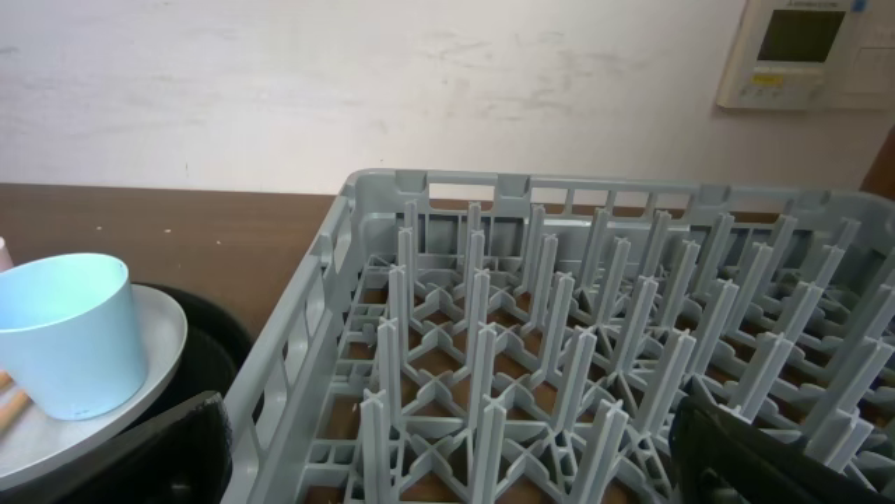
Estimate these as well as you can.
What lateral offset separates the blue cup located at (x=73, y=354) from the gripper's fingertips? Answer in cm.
20.8 centimetres left
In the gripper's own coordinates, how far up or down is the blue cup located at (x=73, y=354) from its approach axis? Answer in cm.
8.6 centimetres down
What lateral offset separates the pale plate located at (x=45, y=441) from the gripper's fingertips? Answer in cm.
24.1 centimetres left
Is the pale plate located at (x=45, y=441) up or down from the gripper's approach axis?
down
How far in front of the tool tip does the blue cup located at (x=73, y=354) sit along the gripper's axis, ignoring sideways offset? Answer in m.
approximately 0.131 metres
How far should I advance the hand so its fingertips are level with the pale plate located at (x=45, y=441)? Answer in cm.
approximately 12.5 centimetres
